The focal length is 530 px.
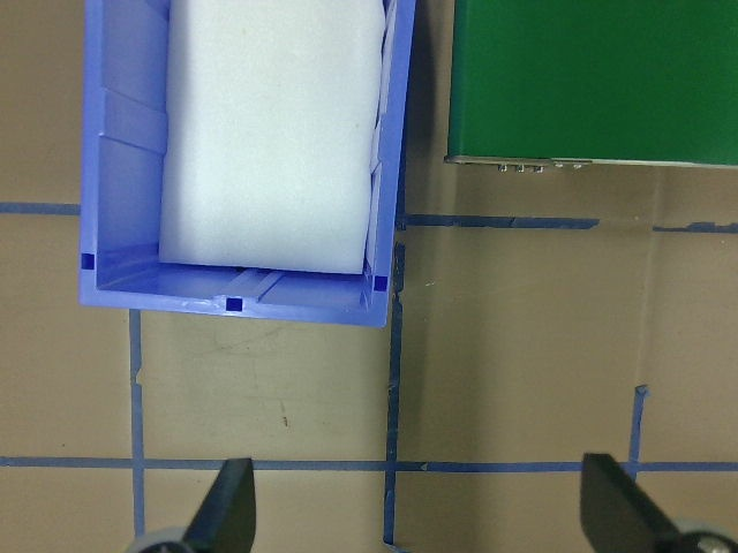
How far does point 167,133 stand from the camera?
0.44 meters

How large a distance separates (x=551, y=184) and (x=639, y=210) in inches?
3.41

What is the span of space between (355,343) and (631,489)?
0.39m

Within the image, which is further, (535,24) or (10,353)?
(10,353)

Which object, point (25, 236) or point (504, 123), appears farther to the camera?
point (25, 236)

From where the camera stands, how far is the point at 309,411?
0.52 meters

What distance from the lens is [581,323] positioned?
510mm

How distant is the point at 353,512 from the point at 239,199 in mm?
326

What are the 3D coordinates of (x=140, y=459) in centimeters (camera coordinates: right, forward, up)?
(-22.8, 52.1, -17.8)

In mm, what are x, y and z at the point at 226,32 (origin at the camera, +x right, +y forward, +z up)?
(-119, 432, 198)

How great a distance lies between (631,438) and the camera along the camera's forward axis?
529 mm

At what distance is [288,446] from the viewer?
52.2cm

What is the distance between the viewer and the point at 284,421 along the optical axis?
51.8cm

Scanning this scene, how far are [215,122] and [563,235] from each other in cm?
32.5

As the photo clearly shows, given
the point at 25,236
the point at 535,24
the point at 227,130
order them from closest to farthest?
the point at 535,24, the point at 227,130, the point at 25,236

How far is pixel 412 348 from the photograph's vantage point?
0.51 m

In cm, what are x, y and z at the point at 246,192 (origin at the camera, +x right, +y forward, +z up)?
(-10.7, 44.9, 7.1)

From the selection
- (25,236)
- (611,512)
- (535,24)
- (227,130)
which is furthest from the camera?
(25,236)

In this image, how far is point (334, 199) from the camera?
0.45 meters

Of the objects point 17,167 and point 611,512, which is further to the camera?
point 17,167

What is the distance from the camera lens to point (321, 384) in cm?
51.3

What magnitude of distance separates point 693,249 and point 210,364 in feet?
1.54

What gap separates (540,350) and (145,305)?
353 mm
